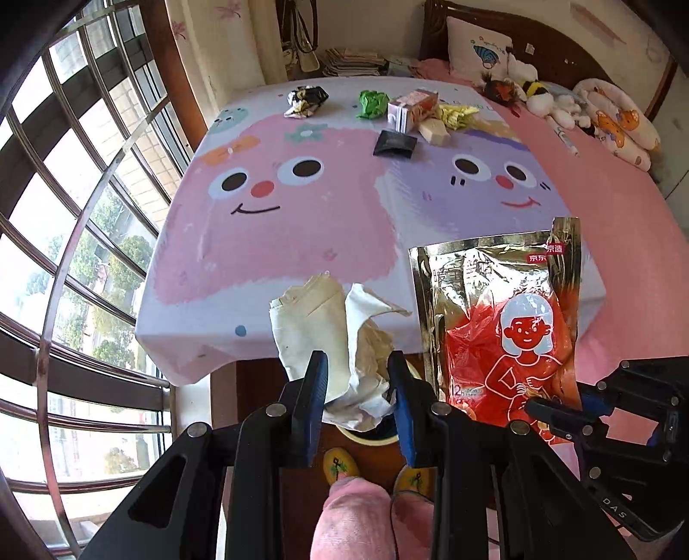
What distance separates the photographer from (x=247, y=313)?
24.8 centimetres

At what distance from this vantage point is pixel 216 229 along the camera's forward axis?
293 millimetres

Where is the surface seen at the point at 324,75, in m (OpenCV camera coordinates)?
(-0.138, -0.992, 0.890)

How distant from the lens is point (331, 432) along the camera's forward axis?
30.24 inches

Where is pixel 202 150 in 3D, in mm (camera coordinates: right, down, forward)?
(-282, -269, 381)

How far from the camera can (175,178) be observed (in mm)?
627

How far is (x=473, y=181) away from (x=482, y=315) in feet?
0.821

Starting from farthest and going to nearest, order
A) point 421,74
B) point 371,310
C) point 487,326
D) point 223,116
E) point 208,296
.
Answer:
point 421,74 → point 223,116 → point 208,296 → point 487,326 → point 371,310

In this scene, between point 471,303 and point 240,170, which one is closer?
point 471,303

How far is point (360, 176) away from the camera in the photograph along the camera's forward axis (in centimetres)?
32.6

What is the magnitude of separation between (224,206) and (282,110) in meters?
0.281

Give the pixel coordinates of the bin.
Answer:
[370, 435]

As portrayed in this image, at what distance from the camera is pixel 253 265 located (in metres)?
0.270

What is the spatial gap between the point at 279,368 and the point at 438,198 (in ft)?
2.466

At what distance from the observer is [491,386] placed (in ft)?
0.514

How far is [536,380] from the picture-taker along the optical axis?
13.5cm

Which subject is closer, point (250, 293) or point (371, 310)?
point (371, 310)

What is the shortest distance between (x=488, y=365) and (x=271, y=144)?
42.2 centimetres
